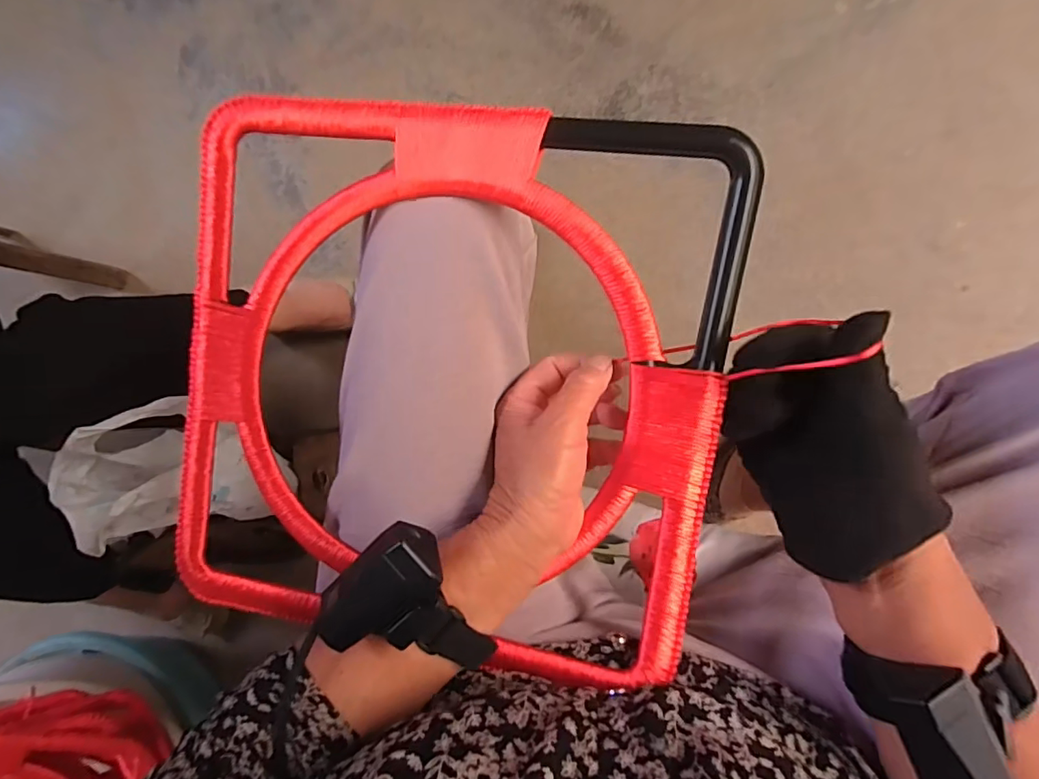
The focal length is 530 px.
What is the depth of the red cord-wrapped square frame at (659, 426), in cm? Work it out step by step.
Endpoints: (189, 390), (724, 390)
Actual span ≈ 33.1 cm
Span in pixels = 724 - 189 = 535 px
Depth = focal length · actual span / span in pixels = 530 · 33.1 / 535 = 32.8 cm
